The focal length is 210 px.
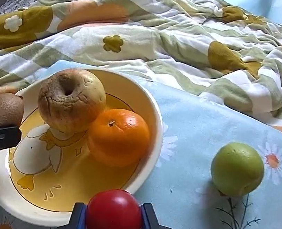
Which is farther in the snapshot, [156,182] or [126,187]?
[156,182]

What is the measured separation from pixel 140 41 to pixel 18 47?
1.502 feet

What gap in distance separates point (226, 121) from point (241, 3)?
4.111 feet

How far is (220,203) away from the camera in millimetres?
190

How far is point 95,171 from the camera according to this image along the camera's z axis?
0.21 meters

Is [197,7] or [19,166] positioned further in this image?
[197,7]

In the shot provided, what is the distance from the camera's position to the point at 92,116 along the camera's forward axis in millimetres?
207

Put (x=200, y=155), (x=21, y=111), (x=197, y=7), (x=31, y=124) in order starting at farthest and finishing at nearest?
(x=197, y=7) → (x=31, y=124) → (x=200, y=155) → (x=21, y=111)

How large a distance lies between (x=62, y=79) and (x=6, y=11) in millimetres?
1103

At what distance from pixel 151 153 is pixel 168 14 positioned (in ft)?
2.44

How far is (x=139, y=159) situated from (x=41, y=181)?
0.11 metres

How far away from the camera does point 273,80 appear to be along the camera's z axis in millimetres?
498

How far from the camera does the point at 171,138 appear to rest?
0.789 ft

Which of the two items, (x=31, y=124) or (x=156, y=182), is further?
(x=31, y=124)

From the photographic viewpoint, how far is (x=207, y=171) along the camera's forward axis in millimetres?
213

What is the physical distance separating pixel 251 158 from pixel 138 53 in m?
0.54

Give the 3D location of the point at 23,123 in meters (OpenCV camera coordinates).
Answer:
(-0.152, 0.007, 0.250)

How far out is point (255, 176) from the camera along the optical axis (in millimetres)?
165

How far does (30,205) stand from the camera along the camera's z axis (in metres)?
0.17

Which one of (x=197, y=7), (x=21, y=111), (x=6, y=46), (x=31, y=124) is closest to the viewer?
(x=21, y=111)

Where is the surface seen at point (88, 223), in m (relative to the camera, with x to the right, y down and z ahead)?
(-0.027, 0.058, 0.101)

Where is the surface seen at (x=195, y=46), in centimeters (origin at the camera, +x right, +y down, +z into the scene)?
(17.2, -21.5, 62.5)

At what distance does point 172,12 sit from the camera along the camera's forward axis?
78.1 cm
